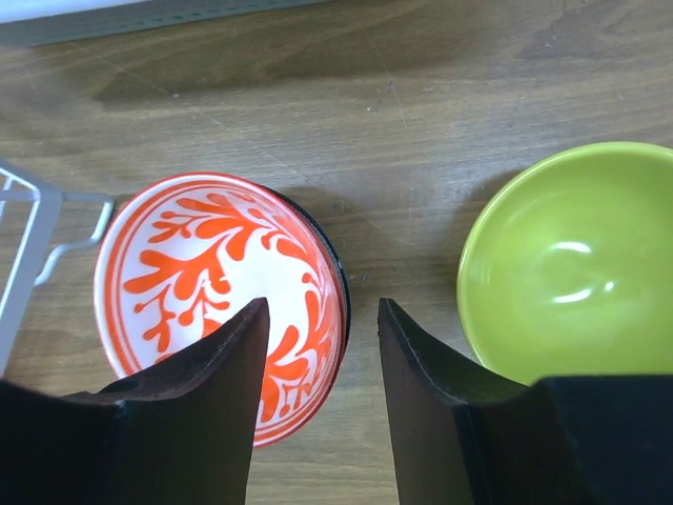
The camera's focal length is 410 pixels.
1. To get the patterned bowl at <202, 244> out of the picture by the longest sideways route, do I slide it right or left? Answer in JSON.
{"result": "right"}
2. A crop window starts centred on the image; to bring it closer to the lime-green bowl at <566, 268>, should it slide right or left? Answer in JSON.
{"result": "right"}
